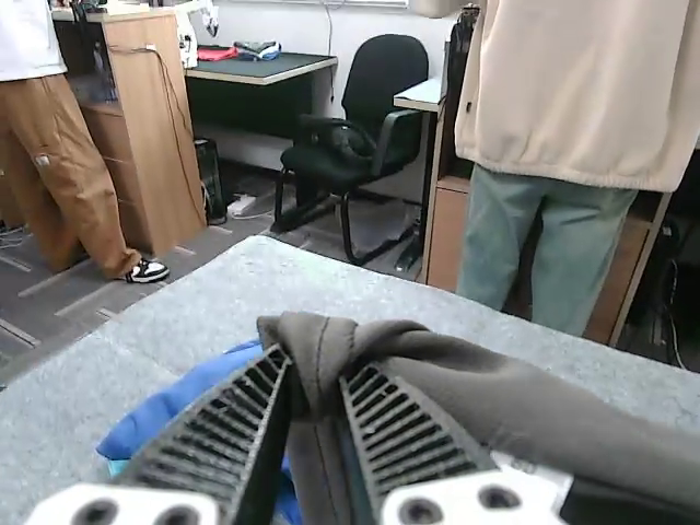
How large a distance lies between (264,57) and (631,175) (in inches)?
72.03

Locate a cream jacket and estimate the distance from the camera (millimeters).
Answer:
(586, 88), 871 millimeters

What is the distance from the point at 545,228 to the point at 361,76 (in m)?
1.40

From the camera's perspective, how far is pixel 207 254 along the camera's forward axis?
2.16 m

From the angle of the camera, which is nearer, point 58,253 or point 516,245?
point 516,245

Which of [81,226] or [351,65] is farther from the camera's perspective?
[351,65]

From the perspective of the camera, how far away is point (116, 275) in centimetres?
195.6

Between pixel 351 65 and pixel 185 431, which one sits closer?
pixel 185 431

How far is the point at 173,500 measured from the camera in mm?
70

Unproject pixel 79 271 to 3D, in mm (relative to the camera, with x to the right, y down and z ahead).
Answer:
(-1052, 57, 2032)

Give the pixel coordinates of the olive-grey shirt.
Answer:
(459, 384)

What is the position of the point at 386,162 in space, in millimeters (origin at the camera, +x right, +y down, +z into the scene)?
(181, -357, 1865)

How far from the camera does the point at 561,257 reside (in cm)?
108.1

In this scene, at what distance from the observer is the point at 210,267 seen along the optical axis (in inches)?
27.76

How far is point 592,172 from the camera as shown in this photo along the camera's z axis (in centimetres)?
92.1

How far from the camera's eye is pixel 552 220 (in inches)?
42.22

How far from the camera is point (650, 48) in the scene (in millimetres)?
795

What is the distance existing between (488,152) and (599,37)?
27.1 cm

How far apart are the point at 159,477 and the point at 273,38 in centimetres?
262.6
